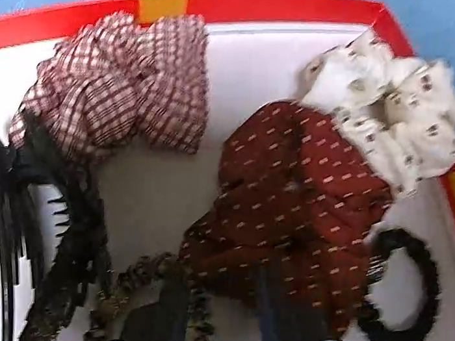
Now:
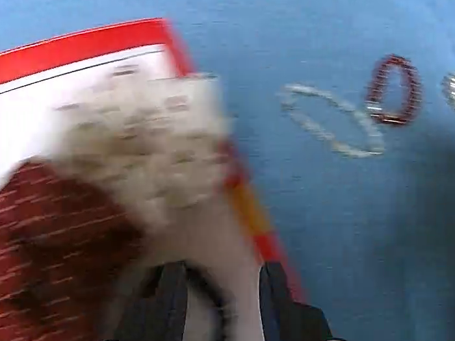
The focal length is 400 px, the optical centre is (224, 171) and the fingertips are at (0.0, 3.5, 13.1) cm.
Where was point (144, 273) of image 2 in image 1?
[372, 237]
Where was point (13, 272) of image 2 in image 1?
[284, 214]
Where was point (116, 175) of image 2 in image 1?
[373, 135]
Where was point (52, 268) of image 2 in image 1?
[322, 216]
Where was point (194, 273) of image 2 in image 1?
[410, 243]
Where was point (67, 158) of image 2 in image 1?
[331, 110]
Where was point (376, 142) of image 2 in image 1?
out of view
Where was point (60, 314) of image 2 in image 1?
[326, 264]
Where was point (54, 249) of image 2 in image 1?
[328, 196]
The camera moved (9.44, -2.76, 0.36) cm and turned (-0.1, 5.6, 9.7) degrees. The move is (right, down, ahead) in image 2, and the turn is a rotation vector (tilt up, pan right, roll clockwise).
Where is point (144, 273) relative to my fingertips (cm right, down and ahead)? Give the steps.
Same point in image 1: (372, 237)
Lens distortion: large, but it mostly cancels out here
With the camera's turn undone = (372, 237) rotated by (0.1, -5.6, -9.7) degrees = (338, 212)
Disparity in x = 338 - 144 = 194 px
Pixels from centre = 338 - 224 = 114 px
Depth = (focal length * move right - pixels from centre * move ahead) / disparity = (400 * 9.44 - 114 * 0.36) / 194 = (3776 - 41.04) / 194 = 3734.96 / 194 = 19.3 cm
Right of the camera ~ -4.0 cm
Down from the camera ~ 5.1 cm
Offset = (right, down, depth) - fingertips = (-4.0, 5.1, 19.3) - (0.0, 3.5, 13.1) = (-4.0, 1.6, 6.2) cm
If I closed now, would that point be between the fingertips? no
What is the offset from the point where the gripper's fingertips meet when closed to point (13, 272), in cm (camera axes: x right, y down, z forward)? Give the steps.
Same point in image 1: (284, 214)
Lens distortion: too large to triangulate
Estimated depth ~ 13.9 cm
Right of the camera ~ -8.4 cm
Down from the camera ~ 4.0 cm
Offset = (right, down, depth) - fingertips = (-8.4, 4.0, 13.9) - (0.0, 3.5, 13.1) = (-8.4, 0.5, 0.8) cm
If I closed now, would that point be between the fingertips? no
